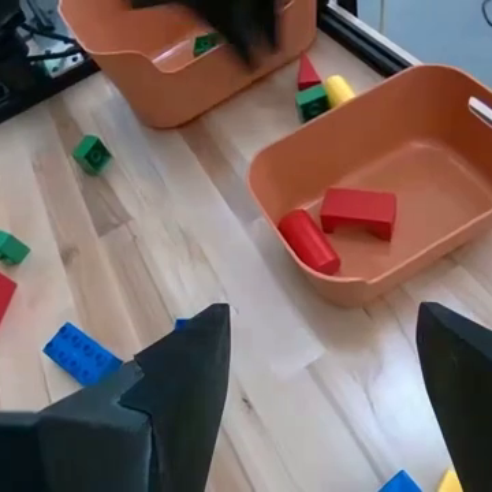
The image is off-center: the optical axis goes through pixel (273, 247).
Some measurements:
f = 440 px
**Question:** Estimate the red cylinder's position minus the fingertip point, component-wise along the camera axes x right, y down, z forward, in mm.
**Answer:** [6, -34, 268]

